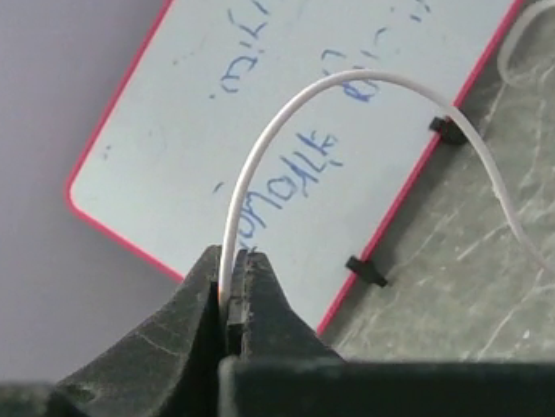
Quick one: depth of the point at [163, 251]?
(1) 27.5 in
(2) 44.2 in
1
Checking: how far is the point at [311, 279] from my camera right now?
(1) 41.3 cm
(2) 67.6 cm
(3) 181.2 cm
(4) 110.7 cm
2
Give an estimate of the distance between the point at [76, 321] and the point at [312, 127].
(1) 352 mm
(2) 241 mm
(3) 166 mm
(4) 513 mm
1
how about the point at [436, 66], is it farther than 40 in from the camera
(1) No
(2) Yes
1
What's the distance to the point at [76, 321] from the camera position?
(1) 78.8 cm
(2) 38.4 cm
1
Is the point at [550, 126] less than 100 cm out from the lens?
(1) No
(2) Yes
2
